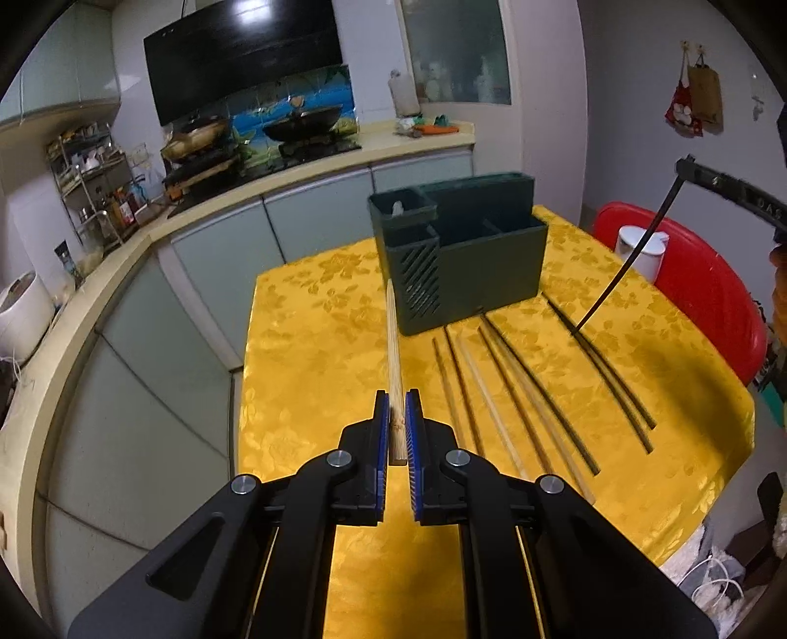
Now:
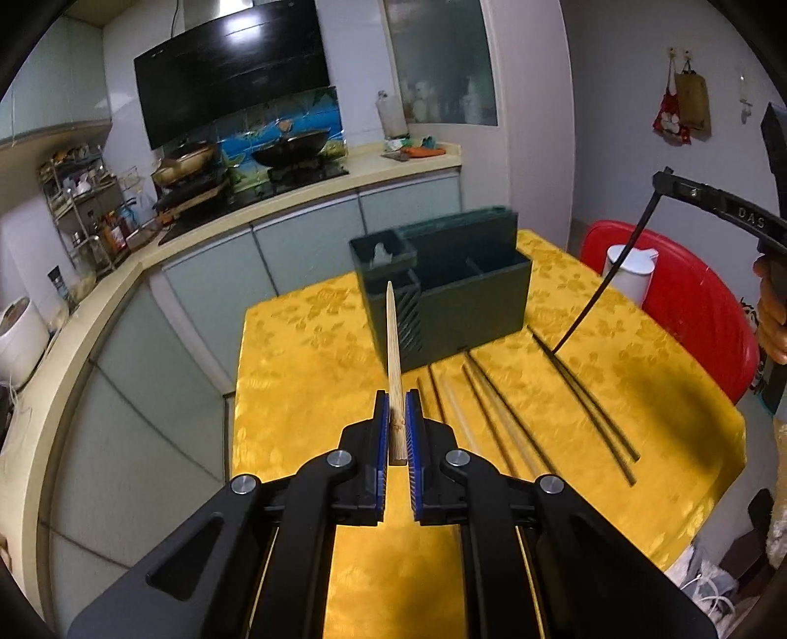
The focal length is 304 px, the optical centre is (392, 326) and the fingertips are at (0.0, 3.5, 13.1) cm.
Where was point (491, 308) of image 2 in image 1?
[507, 271]
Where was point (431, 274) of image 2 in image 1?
[450, 231]
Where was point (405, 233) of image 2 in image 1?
[424, 190]
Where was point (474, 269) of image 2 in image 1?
[492, 229]
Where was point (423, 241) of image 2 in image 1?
[442, 197]
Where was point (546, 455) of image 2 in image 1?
[564, 417]
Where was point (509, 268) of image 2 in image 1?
[526, 230]
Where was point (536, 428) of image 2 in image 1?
[553, 390]
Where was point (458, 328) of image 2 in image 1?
[475, 288]
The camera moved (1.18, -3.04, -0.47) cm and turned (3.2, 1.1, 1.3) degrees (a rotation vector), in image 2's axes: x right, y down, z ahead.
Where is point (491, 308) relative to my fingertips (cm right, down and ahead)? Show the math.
Same point in image 1: (507, 271)
Lens distortion: too large to triangulate
Estimated depth ~ 35.9 cm
Right of the camera ~ 12.1 cm
Down from the camera ~ -2.2 cm
From the fingertips = (right, down, depth) - fingertips = (12.1, -2.2, 35.9) - (0.0, 3.5, 13.1) = (12.1, -5.7, 22.8) cm
Between the fingers? no
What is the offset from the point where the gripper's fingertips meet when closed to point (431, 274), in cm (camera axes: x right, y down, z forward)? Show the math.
Same point in image 1: (450, 231)
Lens distortion: too large to triangulate
Estimated depth ~ 35.6 cm
Right of the camera = (x - centre x) * depth / focal length = (431 - 392) * 35.6 / 304 = 4.6 cm
Down from the camera = (y - centre y) * depth / focal length = (274 - 326) * 35.6 / 304 = -6.1 cm
From the fingertips = (right, down, depth) - fingertips = (4.6, -6.1, 35.6) - (0.0, 3.5, 13.1) = (4.6, -9.6, 22.5) cm
Between the fingers? no
